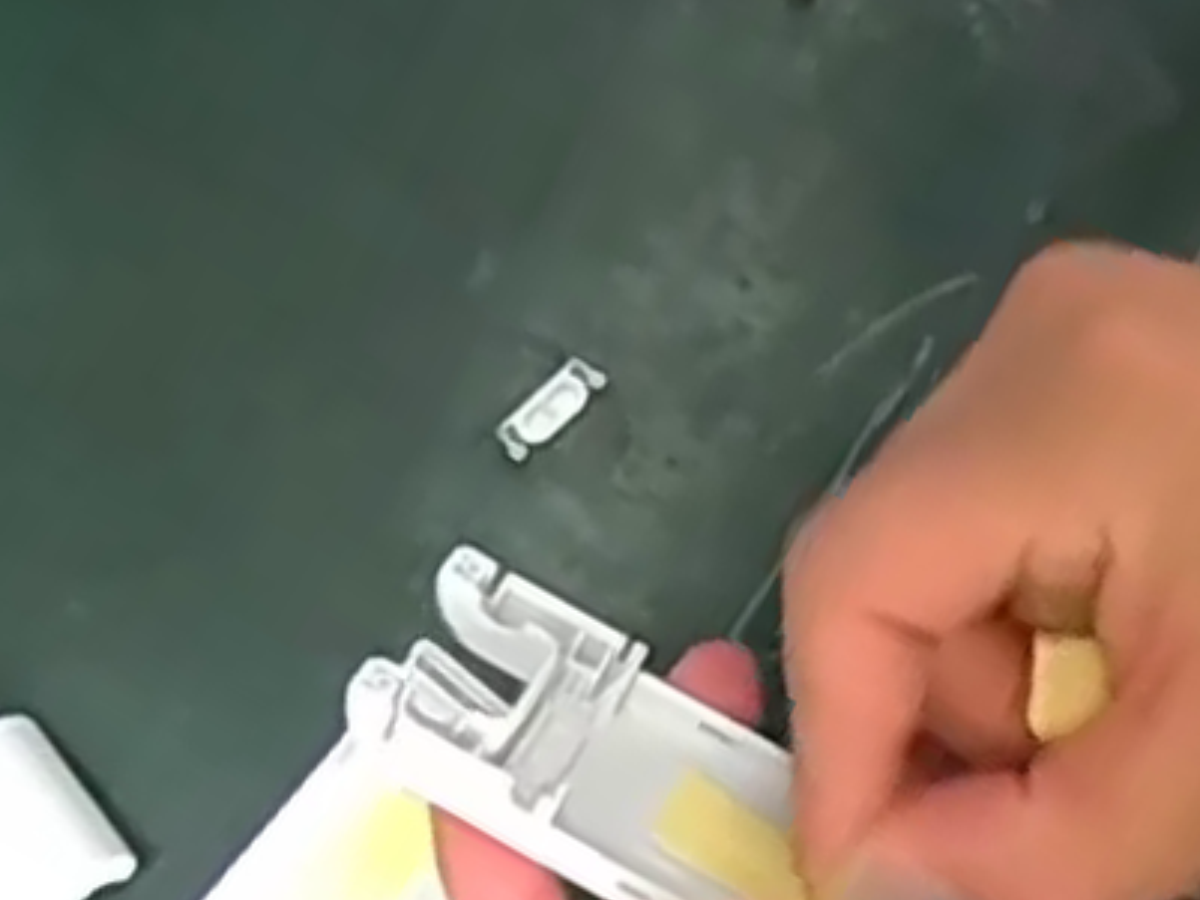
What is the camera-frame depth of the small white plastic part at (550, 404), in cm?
37.7
